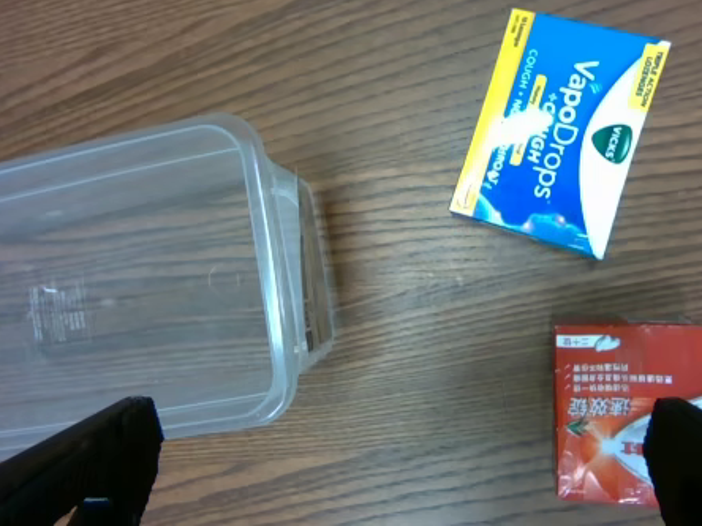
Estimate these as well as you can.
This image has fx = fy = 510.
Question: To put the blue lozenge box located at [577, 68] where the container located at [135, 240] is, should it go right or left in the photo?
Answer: left

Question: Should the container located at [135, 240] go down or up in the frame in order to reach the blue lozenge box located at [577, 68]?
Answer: up

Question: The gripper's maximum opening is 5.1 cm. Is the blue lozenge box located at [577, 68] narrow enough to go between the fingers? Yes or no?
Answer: No.

